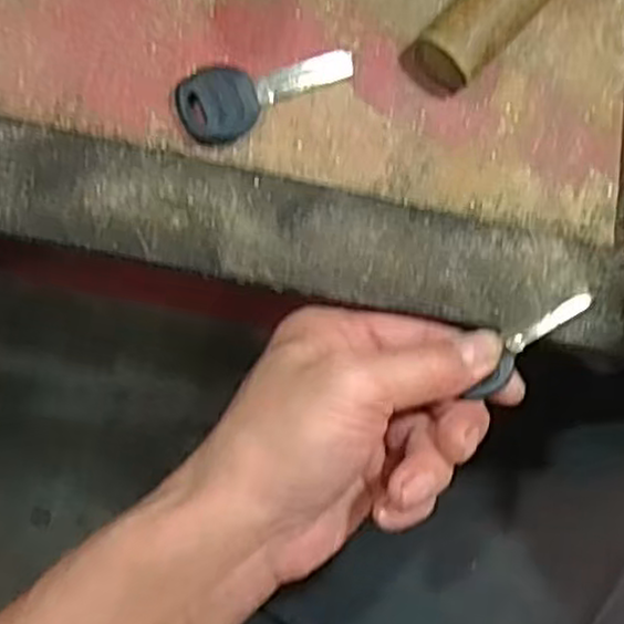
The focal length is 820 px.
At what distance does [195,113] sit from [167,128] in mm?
12

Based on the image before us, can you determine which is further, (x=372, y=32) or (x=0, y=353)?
(x=0, y=353)

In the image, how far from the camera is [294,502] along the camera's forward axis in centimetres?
27.2

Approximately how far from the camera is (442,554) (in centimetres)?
38.0

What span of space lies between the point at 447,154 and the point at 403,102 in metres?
0.03

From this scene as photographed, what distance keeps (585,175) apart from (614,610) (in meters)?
0.20

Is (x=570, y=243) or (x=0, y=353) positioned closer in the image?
(x=570, y=243)

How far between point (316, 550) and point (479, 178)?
0.16 meters

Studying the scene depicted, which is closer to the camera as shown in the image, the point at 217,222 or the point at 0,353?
the point at 217,222

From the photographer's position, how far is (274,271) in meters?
0.31

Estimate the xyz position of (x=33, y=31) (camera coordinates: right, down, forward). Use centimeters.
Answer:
(-10.2, -10.3, 31.4)

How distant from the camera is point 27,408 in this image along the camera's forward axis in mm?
999

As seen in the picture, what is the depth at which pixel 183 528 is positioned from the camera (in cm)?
26.8

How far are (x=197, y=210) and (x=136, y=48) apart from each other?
67 mm

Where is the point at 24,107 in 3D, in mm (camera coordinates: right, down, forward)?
(-104, -75, 312)

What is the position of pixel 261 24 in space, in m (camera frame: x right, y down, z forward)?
(-0.019, -0.111, 0.322)

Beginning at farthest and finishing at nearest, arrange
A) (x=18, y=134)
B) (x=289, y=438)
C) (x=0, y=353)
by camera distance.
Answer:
(x=0, y=353) → (x=18, y=134) → (x=289, y=438)

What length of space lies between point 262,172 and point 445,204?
0.07 m

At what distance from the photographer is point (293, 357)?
287 mm

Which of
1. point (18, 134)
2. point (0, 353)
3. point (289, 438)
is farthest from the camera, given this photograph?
point (0, 353)

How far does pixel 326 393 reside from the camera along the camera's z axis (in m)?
0.27

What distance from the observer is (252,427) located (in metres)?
0.28

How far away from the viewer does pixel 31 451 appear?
100.6cm
